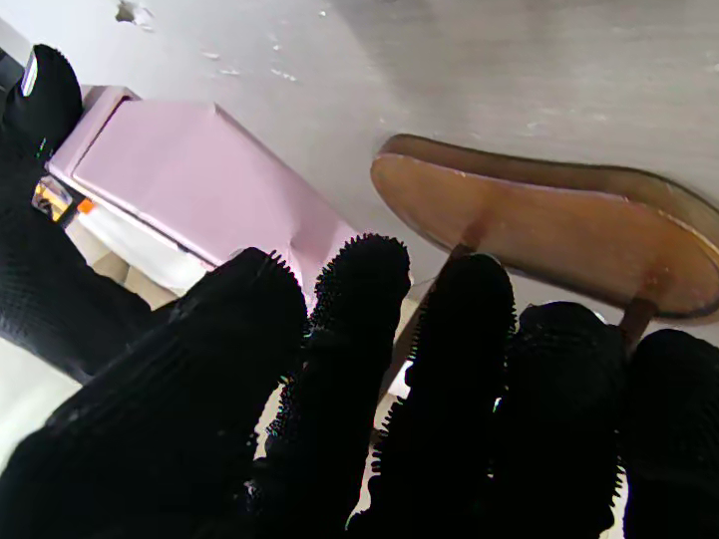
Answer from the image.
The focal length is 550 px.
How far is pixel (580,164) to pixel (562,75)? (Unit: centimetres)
5.5
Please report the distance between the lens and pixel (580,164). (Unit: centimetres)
26.4
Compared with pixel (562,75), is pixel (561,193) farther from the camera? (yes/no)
yes
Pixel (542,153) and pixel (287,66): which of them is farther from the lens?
pixel (287,66)
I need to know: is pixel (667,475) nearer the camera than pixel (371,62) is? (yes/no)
yes
